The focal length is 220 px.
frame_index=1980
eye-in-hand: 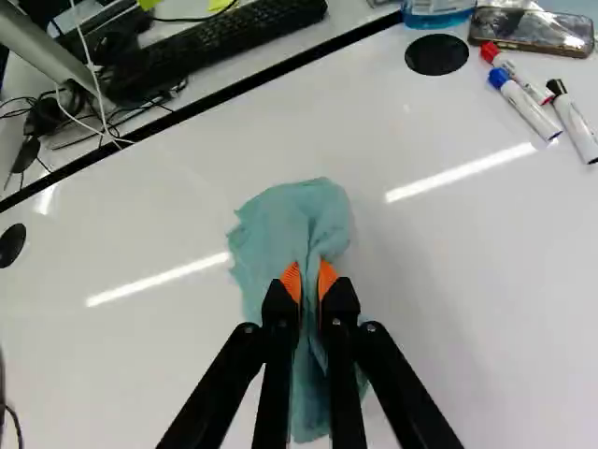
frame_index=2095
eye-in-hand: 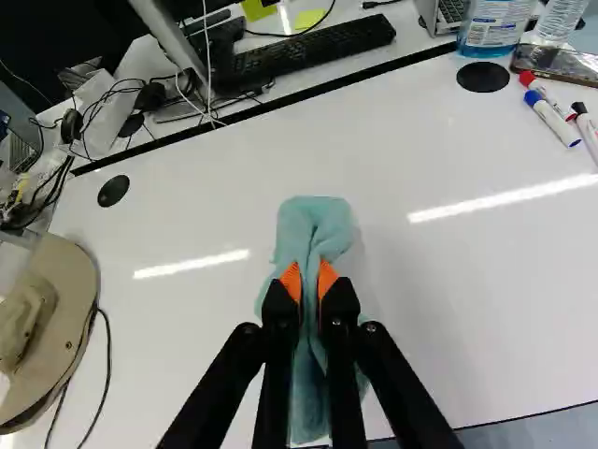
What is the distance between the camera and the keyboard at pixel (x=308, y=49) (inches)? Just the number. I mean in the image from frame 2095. 20.5
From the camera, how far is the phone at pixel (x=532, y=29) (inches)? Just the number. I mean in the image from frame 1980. 11.9
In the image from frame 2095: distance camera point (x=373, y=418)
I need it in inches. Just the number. 10.0
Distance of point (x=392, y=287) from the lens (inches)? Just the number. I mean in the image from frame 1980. 9.8
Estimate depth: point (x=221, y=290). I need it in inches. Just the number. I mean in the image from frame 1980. 11.4
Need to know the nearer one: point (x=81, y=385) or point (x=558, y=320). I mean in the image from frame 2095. point (x=558, y=320)
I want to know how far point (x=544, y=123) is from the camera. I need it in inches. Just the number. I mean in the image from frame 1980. 10.2
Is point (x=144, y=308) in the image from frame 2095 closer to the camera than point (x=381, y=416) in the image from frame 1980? no
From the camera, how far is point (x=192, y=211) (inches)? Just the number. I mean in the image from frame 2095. 17.6
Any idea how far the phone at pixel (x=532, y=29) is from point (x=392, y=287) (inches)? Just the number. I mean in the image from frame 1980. 16.8
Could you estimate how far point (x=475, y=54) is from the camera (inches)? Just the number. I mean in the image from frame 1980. 12.6
